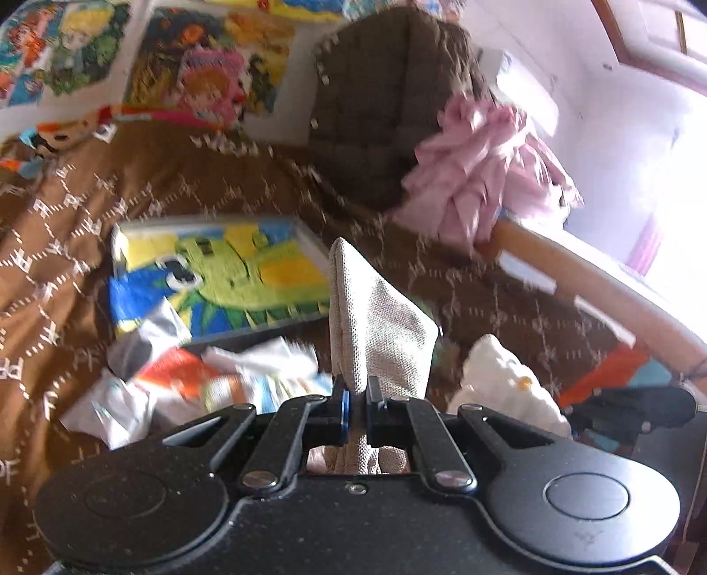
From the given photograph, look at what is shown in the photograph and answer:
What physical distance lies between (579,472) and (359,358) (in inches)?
3.61

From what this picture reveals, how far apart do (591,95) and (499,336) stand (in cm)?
319.9

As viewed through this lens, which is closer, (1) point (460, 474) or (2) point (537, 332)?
(1) point (460, 474)

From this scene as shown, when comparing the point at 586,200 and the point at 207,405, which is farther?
the point at 586,200

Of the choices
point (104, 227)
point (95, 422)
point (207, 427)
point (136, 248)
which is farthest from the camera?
point (136, 248)

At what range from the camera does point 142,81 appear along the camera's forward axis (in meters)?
0.690

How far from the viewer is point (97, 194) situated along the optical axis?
403 mm

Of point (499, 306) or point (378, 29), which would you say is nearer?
point (499, 306)

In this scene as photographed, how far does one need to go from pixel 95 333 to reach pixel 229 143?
1.824 feet

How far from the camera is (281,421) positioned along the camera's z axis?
0.084m

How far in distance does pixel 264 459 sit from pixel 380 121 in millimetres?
899

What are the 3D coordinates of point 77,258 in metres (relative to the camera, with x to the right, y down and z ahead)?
(-0.374, -0.061, 0.319)

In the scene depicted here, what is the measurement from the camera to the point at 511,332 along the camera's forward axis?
466 millimetres

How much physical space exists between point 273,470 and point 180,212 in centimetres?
58.3

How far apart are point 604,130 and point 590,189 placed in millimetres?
602

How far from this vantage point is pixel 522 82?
4.452 ft

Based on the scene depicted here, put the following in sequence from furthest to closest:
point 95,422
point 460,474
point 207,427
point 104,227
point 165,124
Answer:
point 165,124 → point 104,227 → point 95,422 → point 207,427 → point 460,474

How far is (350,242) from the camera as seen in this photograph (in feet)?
2.172

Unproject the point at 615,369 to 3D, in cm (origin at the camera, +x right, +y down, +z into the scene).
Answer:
(37.4, 9.4, 36.5)

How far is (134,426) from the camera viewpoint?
20.0cm

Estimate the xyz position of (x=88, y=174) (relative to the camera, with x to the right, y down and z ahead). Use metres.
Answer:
(-0.476, -0.231, 0.404)

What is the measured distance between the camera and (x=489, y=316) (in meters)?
0.492

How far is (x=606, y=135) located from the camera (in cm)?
199.8
